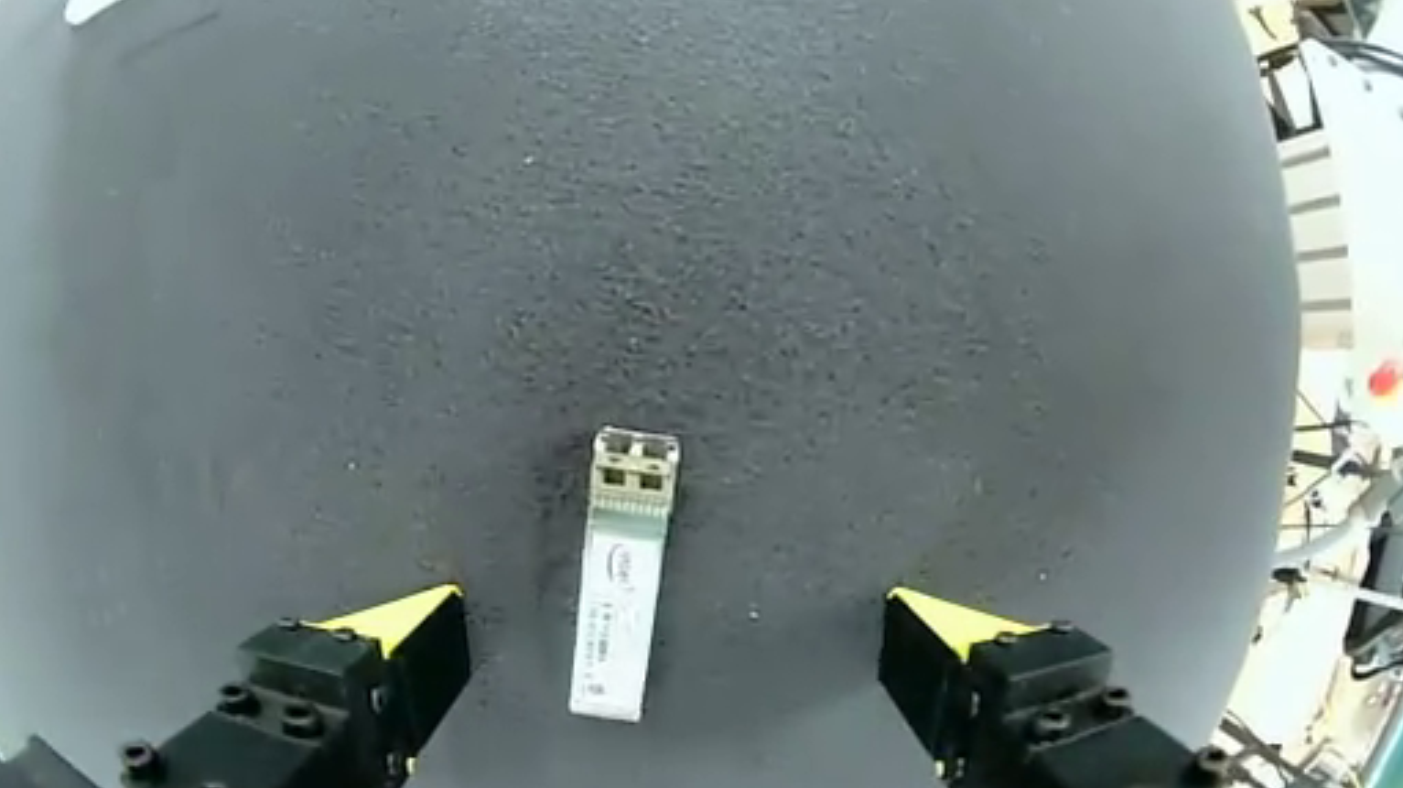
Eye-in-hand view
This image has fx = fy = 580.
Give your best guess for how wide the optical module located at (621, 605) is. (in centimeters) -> 1.3 centimeters.
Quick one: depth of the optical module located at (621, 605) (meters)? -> 0.095 meters.
